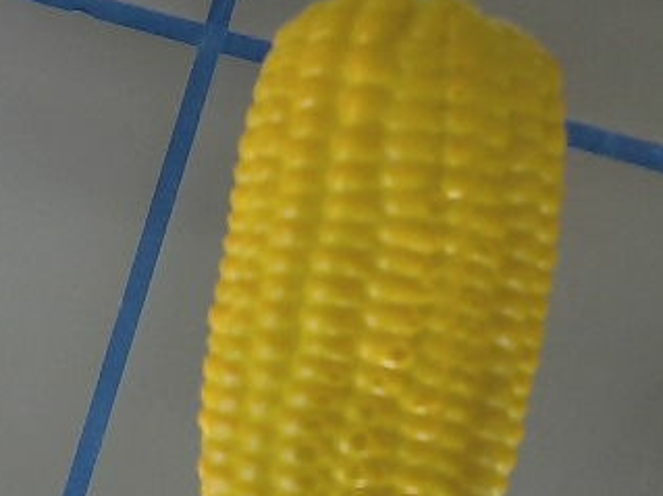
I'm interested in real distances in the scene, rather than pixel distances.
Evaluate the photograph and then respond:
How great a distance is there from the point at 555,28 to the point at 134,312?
20.4 centimetres

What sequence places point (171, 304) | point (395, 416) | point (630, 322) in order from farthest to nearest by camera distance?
point (171, 304) > point (630, 322) > point (395, 416)

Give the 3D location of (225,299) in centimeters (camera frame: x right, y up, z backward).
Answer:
(-1.6, -0.8, -14.6)

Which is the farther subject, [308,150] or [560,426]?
[560,426]

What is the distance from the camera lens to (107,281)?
402 mm

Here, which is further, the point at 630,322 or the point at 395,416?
the point at 630,322

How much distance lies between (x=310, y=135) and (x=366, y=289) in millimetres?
24

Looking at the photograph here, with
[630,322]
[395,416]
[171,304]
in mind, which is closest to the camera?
[395,416]

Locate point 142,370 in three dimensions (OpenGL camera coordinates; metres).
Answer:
(-0.079, -0.052, -0.398)

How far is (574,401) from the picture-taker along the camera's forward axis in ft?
1.227

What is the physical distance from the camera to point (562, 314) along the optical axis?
0.376 meters

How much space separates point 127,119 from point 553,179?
28.9cm

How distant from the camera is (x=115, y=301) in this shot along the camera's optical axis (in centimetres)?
40.1

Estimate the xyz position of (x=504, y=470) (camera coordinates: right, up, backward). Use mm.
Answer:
(25, -32, -140)

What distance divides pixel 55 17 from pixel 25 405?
16.8 cm

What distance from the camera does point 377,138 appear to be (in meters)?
0.136

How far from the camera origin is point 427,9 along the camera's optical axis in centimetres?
14.3

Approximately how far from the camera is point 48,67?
40.8 cm

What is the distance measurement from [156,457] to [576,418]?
0.169 meters

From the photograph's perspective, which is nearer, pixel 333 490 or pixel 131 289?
pixel 333 490

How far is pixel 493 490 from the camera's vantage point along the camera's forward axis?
0.140 meters

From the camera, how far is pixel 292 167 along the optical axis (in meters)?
0.141

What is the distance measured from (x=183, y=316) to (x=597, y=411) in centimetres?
16.7
